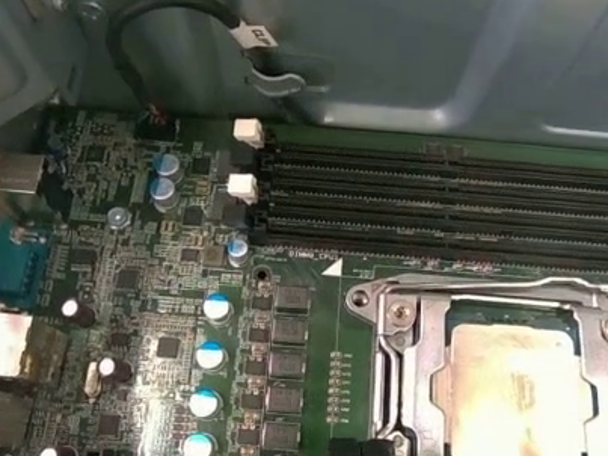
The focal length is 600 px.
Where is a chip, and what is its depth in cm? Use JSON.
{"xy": [279, 437], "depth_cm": 17.4}
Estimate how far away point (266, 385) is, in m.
0.182
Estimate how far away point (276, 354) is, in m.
0.181
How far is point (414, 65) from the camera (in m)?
0.188
